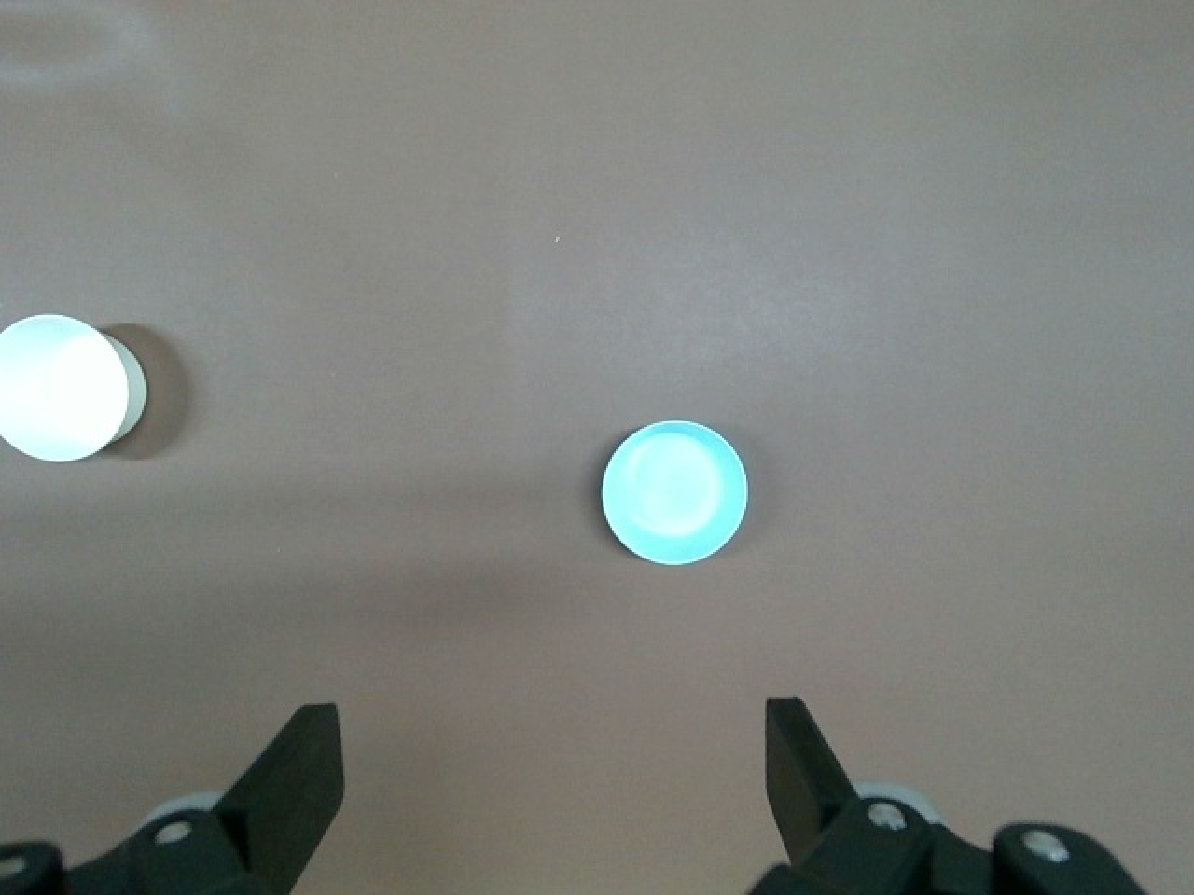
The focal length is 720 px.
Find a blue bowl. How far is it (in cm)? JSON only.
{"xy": [672, 493], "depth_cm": 63.5}
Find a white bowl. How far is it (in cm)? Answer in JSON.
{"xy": [60, 386], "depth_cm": 60.9}
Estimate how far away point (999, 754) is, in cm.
66.2
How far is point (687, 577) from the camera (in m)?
0.648
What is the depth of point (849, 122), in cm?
60.7
